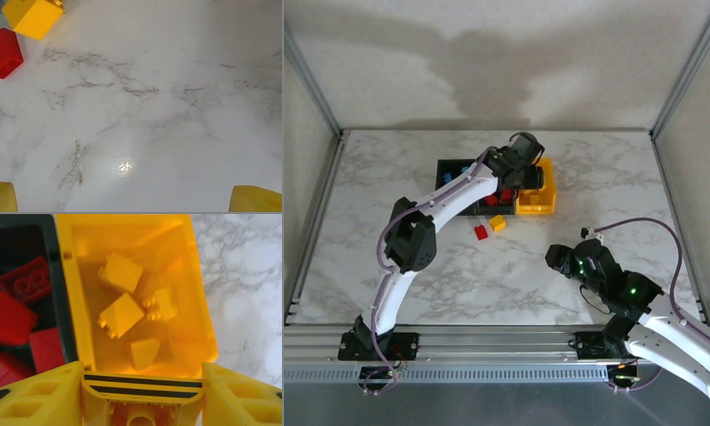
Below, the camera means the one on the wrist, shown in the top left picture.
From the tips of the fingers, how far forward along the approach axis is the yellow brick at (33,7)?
21.4 cm.

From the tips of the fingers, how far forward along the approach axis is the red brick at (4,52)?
22.7 cm.

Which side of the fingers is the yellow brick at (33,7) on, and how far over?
Left: 7.7 cm.

